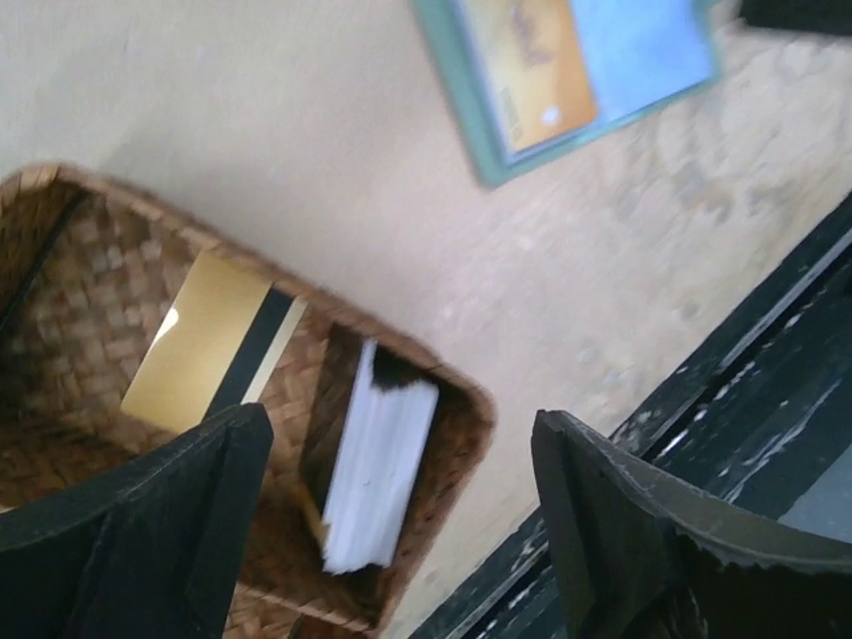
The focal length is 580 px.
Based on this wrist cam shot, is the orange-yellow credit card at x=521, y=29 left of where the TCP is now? No
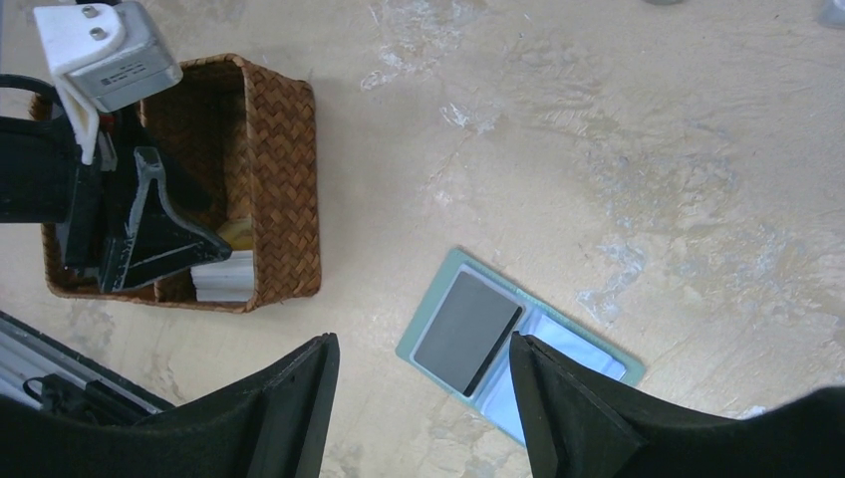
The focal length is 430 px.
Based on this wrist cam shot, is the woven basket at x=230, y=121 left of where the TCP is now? Yes
